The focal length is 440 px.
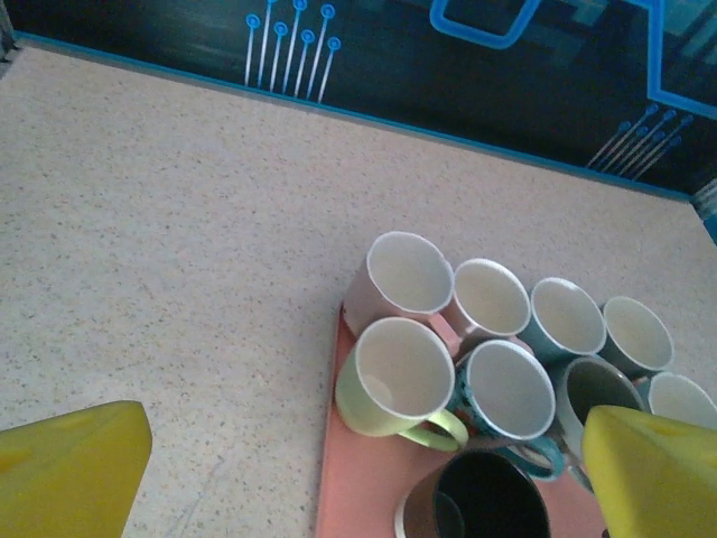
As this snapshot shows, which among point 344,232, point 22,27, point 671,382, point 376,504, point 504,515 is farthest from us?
point 22,27

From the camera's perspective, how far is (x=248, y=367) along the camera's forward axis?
40.7 centimetres

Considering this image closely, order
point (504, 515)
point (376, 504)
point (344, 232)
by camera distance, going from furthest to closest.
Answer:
point (344, 232) → point (376, 504) → point (504, 515)

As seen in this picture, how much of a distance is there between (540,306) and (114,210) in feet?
1.48

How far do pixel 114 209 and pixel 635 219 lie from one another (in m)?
0.78

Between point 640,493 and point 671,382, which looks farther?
point 671,382

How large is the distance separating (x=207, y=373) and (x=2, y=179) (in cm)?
29.4

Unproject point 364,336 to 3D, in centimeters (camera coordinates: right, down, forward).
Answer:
(0.5, 5.3, 34.0)

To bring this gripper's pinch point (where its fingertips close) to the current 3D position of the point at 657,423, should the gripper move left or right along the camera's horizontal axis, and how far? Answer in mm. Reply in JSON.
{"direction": "right", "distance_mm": 54}

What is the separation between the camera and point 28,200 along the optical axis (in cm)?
43.3

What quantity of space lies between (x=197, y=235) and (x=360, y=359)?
0.24m

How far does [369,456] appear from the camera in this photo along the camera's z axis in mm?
391

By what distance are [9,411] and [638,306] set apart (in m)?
0.58

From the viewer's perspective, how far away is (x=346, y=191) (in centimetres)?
57.0

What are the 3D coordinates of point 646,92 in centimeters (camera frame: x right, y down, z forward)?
(45.0, -27.4, 67.3)

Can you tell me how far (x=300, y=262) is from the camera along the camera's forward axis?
19.21 inches

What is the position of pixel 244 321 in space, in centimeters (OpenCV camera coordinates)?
(-11.2, 5.2, 43.1)

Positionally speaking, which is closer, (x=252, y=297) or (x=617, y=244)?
(x=252, y=297)

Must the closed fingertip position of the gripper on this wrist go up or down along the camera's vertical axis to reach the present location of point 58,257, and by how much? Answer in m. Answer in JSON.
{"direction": "up", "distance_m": 0.045}

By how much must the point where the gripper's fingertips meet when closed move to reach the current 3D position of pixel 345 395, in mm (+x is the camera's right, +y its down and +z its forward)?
(-12, 68, 260)

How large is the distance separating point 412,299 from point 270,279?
0.17 metres

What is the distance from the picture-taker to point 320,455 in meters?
0.38

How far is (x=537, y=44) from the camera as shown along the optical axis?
1.996 feet

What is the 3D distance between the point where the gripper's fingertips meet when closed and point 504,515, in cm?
30.7

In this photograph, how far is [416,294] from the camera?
384mm

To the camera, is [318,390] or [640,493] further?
[318,390]

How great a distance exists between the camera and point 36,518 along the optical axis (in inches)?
2.51
